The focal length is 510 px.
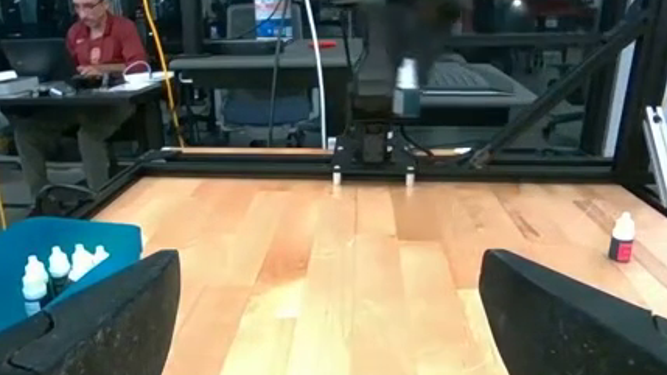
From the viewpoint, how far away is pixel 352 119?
0.752 meters

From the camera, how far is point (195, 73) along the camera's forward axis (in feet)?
3.664

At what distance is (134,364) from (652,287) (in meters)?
0.518

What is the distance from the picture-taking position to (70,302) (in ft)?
0.246

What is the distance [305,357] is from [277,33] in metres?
1.211

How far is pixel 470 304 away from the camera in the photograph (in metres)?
0.449

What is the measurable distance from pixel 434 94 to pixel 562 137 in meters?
0.289

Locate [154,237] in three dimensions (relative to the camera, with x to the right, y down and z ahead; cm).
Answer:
(-20.8, 5.8, 56.8)

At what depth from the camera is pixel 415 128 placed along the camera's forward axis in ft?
3.576

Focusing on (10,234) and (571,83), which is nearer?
(10,234)

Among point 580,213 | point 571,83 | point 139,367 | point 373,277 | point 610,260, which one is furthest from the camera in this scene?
point 571,83

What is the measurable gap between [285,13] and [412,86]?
1.100 metres

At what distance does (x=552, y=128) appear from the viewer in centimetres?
88.7

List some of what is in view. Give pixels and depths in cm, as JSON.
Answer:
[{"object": "red bottle", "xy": [624, 237], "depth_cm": 52.2}]

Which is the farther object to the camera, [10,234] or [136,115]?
[136,115]

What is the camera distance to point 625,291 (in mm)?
475

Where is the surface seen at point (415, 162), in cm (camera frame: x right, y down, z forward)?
(12.3, -3.8, 78.1)

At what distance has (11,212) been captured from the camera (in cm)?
262.8
